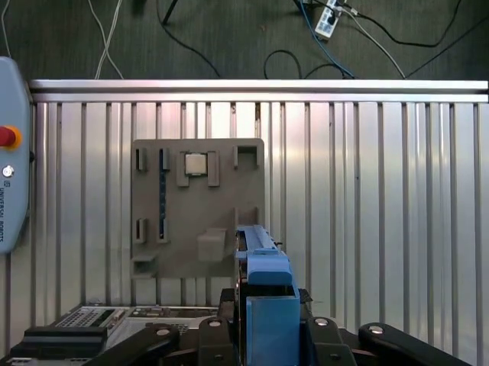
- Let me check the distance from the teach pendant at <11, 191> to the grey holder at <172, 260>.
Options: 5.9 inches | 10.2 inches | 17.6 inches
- 10.2 inches
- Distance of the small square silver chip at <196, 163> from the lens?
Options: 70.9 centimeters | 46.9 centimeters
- 46.9 centimeters
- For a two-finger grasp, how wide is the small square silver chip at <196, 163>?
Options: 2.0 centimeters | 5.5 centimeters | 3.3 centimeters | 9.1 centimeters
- 3.3 centimeters
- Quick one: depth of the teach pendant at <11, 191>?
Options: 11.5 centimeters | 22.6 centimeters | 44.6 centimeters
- 44.6 centimeters
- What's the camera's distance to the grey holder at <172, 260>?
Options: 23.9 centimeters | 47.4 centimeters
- 47.4 centimeters
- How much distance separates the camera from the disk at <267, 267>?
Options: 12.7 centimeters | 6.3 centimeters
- 12.7 centimeters
